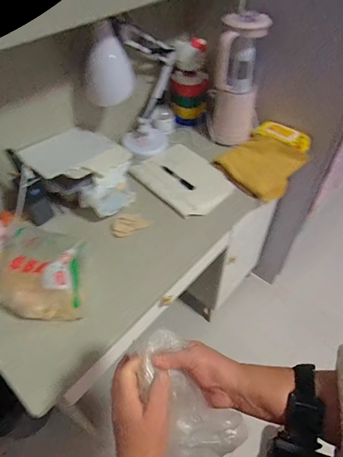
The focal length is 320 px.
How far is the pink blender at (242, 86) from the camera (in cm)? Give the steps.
Endpoints: (248, 10), (228, 146)
Real size ≈ 40.3 cm
Size in the image = √((248 - 228)² + (146 - 10)²) = 137 px
Depth = focal length × real size / size in the image = 320 × 40.3 / 137 = 94.1 cm
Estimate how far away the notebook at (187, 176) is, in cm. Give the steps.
Endpoints: (129, 169), (234, 189)
Real size ≈ 30.7 cm
Size in the image = √((234 - 129)² + (189 - 169)²) = 107 px
Depth = focal length × real size / size in the image = 320 × 30.7 / 107 = 91.8 cm
